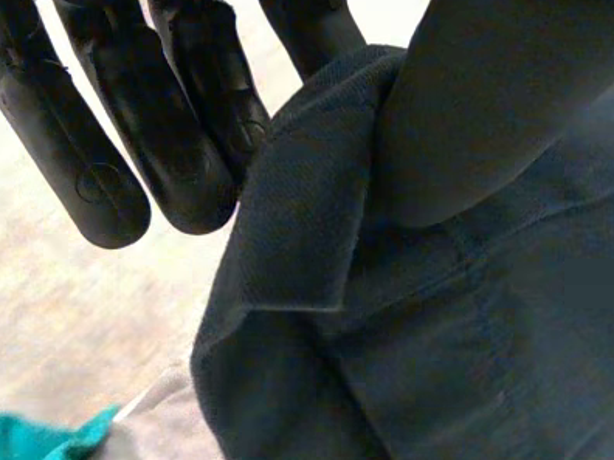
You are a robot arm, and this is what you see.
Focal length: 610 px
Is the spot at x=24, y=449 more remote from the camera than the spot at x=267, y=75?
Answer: No
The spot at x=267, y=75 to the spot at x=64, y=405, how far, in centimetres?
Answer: Around 49.2 cm
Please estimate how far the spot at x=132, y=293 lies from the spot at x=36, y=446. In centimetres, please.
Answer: Around 27.1 cm
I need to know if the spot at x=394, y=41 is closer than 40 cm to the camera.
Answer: No
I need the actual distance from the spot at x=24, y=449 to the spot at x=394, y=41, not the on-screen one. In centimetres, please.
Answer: Around 69.2 cm
